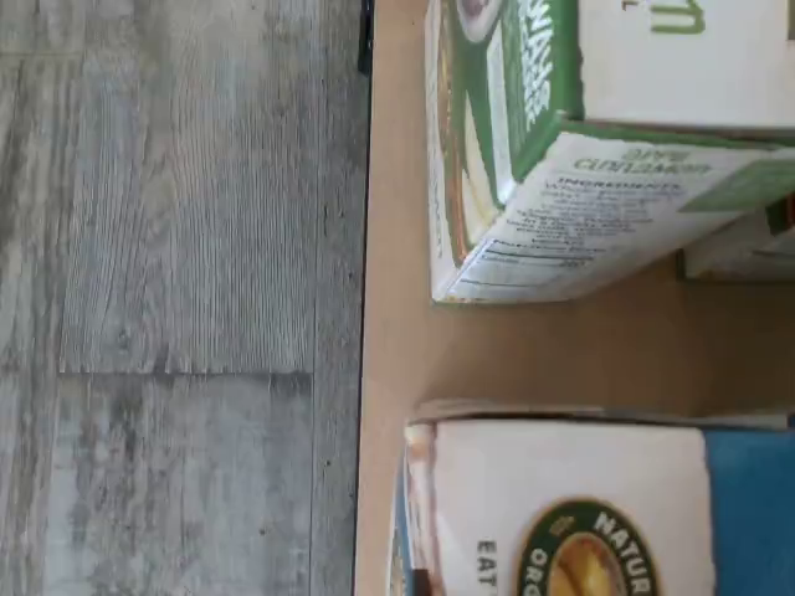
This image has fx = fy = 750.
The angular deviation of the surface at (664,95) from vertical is 87°.
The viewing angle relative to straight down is 9°.
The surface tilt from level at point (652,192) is 89°.
